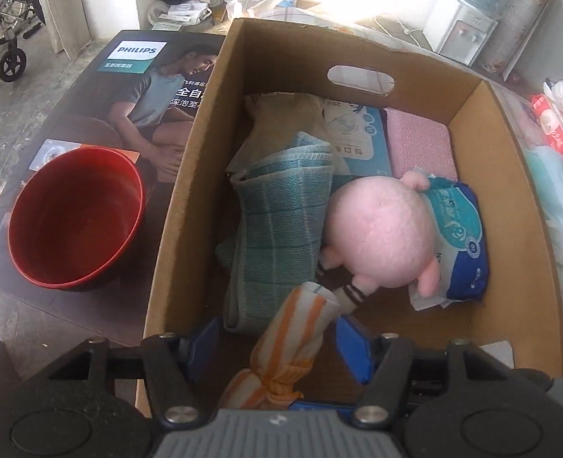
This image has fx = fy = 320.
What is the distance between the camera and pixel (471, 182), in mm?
The depth is 309 millimetres.
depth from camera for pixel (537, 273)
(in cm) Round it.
20 centimetres.
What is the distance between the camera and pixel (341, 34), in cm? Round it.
About 28 centimetres from the camera.
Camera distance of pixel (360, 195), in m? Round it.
It's 0.24 metres away.
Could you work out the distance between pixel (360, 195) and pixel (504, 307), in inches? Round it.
I get 7 inches.
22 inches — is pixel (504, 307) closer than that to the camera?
yes
